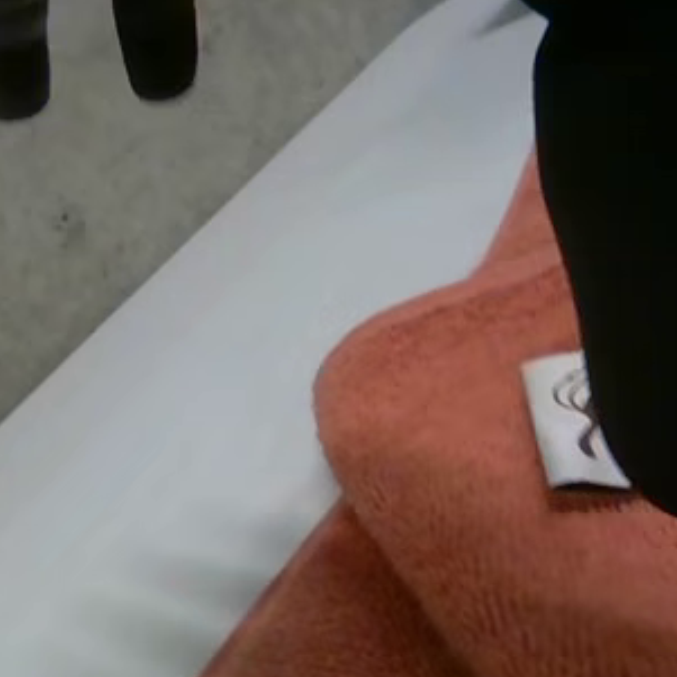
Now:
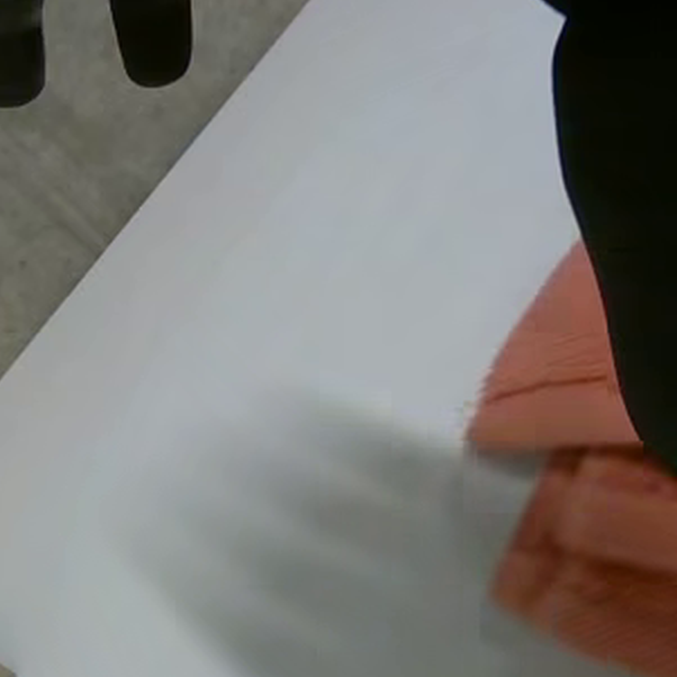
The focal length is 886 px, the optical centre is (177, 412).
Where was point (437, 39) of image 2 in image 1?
[237, 320]
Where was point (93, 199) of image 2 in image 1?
out of view
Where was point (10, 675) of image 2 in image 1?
out of view
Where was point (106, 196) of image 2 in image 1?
out of view
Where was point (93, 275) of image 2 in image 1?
out of view
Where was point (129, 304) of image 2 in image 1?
out of view
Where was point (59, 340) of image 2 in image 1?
out of view
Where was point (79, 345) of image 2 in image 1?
out of view
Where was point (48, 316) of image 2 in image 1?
out of view
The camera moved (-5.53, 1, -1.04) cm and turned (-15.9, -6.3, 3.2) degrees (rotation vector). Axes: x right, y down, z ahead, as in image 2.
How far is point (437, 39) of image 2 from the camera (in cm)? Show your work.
Same point in image 1: (237, 320)
Lens distortion: small
Corrected for the turn = (237, 320) rotated by (15.9, 6.3, -3.2) degrees = (332, 47)
Disparity in x = 332 − 437 = -105 px
Pixels from centre = 332 − 177 = 155 px
Depth = (focal length × move right − pixels from centre × move ahead) / disparity = (886 × (-5.53) − 155 × (-1.04)) / (-105) = (-4899.58 − (-161.2)) / (-105) = -4738.38 / (-105) = 45.1 cm
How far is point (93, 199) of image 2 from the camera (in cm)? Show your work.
Same point in image 1: out of view, so can't triangulate
Depth ≈ 61.5 cm
